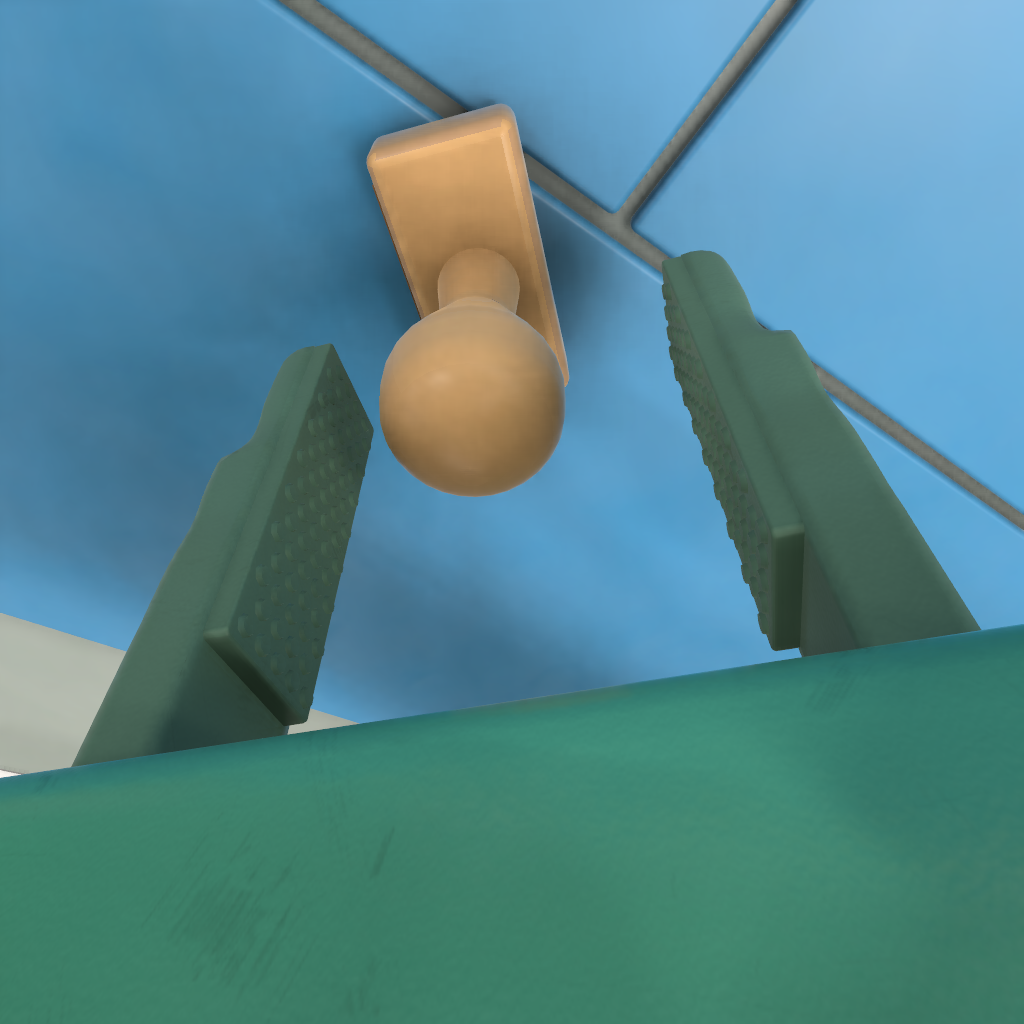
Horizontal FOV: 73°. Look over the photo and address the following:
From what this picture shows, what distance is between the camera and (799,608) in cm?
8.1

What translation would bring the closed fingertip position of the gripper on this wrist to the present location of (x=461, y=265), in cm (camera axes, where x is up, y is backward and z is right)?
(1.4, 0.0, -0.9)

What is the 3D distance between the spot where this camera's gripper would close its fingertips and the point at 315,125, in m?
0.06

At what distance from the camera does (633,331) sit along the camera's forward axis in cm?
17.7

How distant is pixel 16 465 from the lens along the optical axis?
0.20 m

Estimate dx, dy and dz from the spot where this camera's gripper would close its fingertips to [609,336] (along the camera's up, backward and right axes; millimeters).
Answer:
(9, -36, 26)

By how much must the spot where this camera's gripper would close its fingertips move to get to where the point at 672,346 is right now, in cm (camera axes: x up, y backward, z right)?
(-0.5, 1.0, 3.2)

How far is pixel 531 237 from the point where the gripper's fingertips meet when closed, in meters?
0.02

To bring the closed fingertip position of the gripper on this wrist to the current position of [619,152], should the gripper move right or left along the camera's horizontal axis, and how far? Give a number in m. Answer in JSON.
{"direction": "right", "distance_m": 0.024}

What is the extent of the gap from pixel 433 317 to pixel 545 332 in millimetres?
53

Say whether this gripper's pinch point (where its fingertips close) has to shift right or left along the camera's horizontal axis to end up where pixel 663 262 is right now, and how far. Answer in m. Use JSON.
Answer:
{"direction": "right", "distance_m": 0.028}

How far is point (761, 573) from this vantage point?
81 millimetres

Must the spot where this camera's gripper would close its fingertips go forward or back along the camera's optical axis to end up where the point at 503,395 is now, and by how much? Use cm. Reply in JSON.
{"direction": "back", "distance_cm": 3.8}

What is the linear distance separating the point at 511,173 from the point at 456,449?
0.06m

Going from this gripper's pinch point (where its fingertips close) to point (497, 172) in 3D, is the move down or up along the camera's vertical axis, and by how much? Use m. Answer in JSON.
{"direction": "up", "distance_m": 0.030}

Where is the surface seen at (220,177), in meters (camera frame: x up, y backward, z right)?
(0.073, -0.151, -0.063)

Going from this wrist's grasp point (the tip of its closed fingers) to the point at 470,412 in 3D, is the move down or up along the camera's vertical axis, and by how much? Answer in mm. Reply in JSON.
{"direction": "down", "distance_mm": 21}

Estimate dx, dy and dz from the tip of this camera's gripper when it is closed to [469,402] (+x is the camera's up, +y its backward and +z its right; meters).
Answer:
(-0.020, 0.038, -0.005)

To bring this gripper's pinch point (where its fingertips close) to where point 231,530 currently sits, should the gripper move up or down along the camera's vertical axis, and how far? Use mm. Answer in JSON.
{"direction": "down", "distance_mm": 39}
